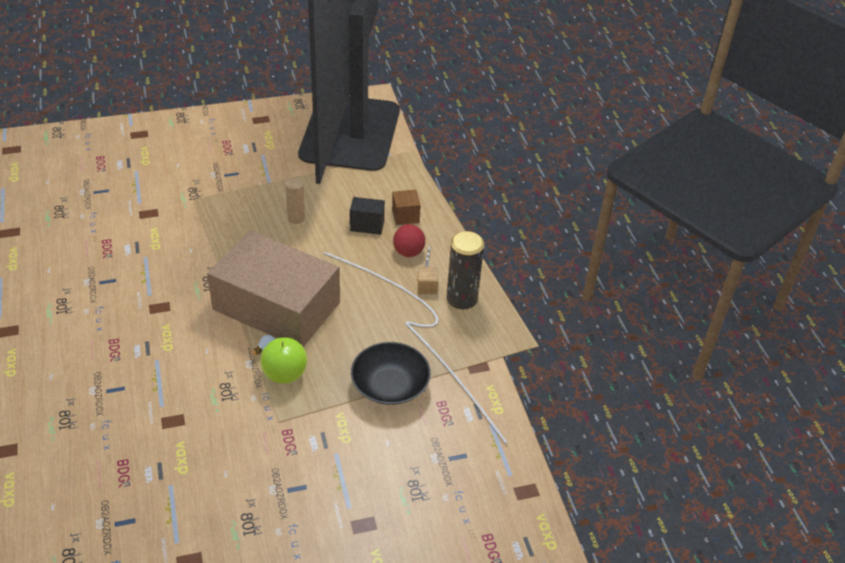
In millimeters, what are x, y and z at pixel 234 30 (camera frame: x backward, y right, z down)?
(-3795, -688, -920)

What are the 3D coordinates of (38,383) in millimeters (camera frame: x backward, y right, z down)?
(-1570, -582, 155)

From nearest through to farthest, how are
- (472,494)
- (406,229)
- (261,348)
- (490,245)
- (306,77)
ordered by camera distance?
(472,494) < (261,348) < (406,229) < (490,245) < (306,77)

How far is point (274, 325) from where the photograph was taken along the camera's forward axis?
163.1 cm

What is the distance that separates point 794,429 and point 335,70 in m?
1.555

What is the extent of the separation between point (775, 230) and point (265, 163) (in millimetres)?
1233

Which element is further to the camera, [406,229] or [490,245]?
[490,245]

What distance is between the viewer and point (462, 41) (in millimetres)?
3804

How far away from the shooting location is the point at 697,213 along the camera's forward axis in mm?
2475

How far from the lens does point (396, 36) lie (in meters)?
3.811

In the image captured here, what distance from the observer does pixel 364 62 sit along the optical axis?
190.3 cm

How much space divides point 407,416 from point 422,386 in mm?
51

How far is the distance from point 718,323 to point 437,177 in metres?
1.066

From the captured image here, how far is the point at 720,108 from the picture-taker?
3.573 metres

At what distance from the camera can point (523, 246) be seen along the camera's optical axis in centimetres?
304.2

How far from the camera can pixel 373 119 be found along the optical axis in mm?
2054

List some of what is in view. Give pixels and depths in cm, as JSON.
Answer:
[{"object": "can", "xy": [465, 270], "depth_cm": 164.2}, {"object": "cylinder", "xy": [295, 201], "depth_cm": 180.5}]

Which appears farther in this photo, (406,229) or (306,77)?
(306,77)
